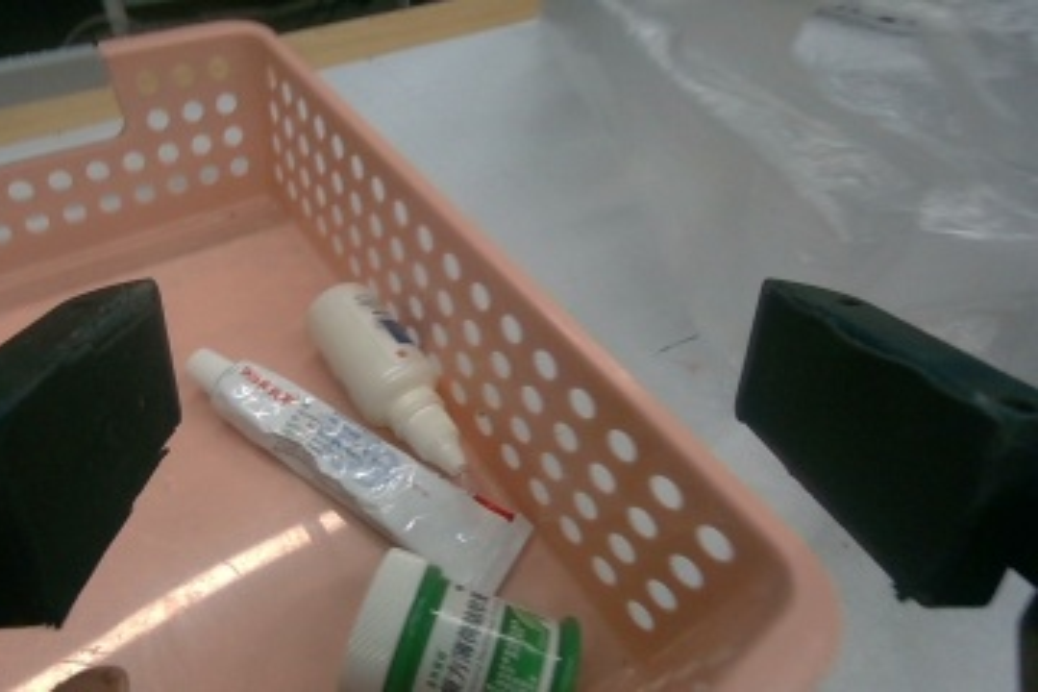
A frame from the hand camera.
**Question:** Looking at this photo, what's the depth of the white tube? No need to be exact. Reply in plain English.
**Answer:** Roughly 0.21 m from the viewpoint.

**Question:** need width of the small white dropper bottle
No need to be exact. Reply in plain English.
**Answer:** My estimate is 0.03 m.

**Question:** Please, the length of the small white dropper bottle? No need to be exact. Reply in plain English.
**Answer:** around 0.08 m

**Question:** Before I go further, how long is the white tube? No need to be exact. Reply in plain English.
**Answer:** Probably 0.13 m.

